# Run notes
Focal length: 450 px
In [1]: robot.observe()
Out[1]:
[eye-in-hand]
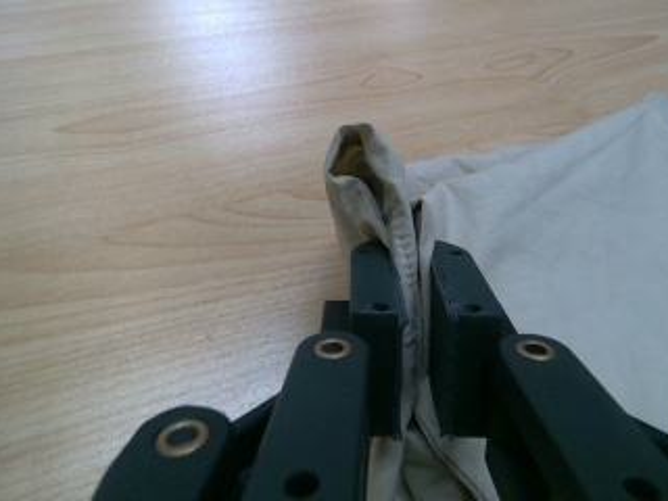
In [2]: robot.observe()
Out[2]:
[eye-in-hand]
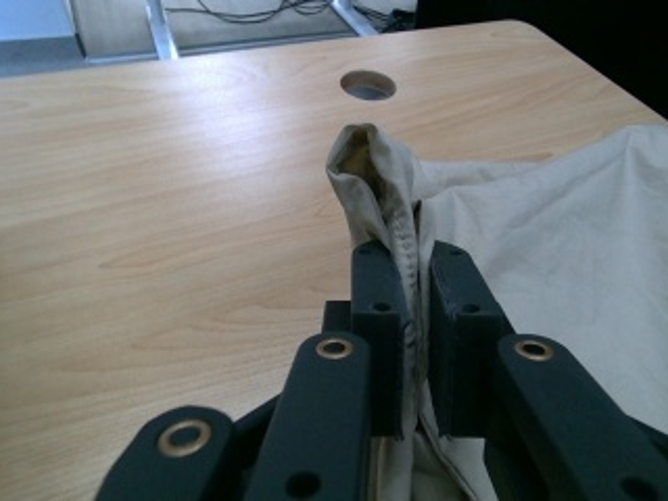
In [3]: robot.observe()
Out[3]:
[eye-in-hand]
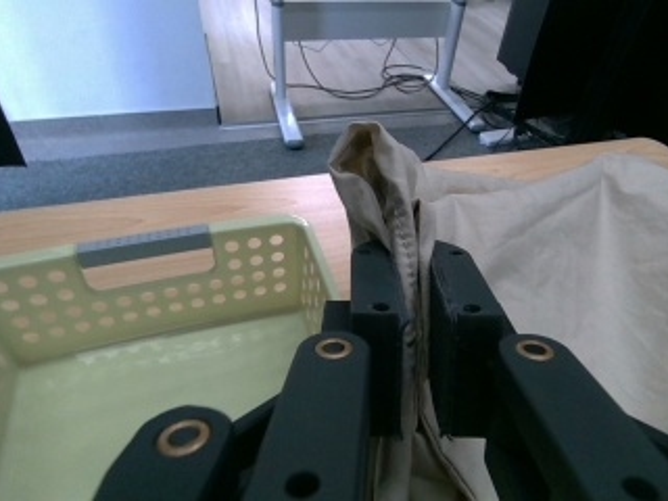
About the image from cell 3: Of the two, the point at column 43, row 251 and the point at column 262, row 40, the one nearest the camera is the point at column 43, row 251.
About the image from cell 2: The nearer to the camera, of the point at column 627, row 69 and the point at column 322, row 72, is the point at column 322, row 72.
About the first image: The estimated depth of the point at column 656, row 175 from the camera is one hundred fifty-four millimetres.
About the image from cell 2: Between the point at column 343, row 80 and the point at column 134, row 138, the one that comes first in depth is the point at column 134, row 138.
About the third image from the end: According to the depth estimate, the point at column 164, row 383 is one hundred twenty-nine millimetres from the camera.
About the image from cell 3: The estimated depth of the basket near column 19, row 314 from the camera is two hundred ninety-four millimetres.
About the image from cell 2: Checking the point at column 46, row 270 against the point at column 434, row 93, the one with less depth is the point at column 46, row 270.
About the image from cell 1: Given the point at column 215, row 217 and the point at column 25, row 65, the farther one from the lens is the point at column 25, row 65.
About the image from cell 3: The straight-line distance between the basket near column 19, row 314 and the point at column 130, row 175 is one thousand three hundred eighty-six millimetres.
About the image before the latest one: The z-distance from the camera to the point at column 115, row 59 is one thousand five hundred seventy-nine millimetres.
